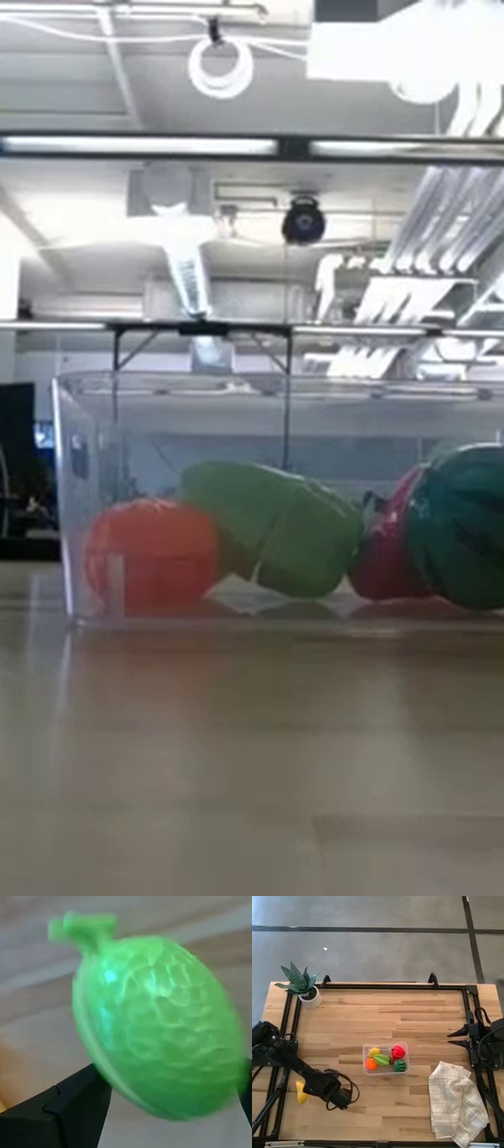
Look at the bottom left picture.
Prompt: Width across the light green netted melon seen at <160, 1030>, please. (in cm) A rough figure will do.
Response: Approximately 5 cm

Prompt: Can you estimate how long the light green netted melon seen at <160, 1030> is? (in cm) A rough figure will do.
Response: Approximately 8 cm

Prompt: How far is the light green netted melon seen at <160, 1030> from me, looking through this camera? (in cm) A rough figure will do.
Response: Approximately 7 cm

